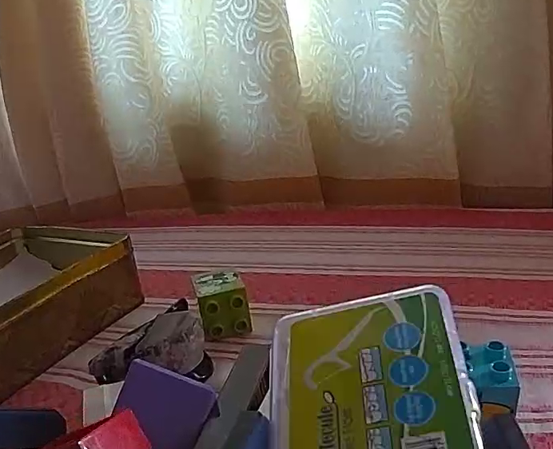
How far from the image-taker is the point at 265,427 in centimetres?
10.6

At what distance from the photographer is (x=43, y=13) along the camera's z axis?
534 millimetres

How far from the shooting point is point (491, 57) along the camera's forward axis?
44.9 cm

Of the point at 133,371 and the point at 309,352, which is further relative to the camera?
the point at 133,371

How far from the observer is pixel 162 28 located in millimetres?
568

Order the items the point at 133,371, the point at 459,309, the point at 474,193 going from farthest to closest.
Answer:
the point at 474,193 > the point at 459,309 > the point at 133,371

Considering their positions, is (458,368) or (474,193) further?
(474,193)

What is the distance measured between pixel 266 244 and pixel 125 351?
23.7 centimetres

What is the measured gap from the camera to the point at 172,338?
247mm

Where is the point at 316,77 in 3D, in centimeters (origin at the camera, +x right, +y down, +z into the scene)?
(3.9, -16.0, 51.6)

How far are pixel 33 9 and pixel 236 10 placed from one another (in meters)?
0.29

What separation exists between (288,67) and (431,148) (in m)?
0.17

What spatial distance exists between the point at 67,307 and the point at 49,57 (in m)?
0.40

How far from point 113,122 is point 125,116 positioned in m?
0.02

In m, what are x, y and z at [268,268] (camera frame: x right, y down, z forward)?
(-0.007, 0.036, 0.404)

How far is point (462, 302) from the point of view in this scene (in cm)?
30.5

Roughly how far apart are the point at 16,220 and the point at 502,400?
2.328ft

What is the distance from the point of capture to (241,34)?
490 millimetres

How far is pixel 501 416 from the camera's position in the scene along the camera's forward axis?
3.59 inches

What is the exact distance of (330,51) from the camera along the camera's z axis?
49.9cm

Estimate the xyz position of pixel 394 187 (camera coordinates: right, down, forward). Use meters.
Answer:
(0.126, -0.041, 0.522)

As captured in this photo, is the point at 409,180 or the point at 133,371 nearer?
the point at 133,371

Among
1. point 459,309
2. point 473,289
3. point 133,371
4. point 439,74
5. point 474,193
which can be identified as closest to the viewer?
point 133,371
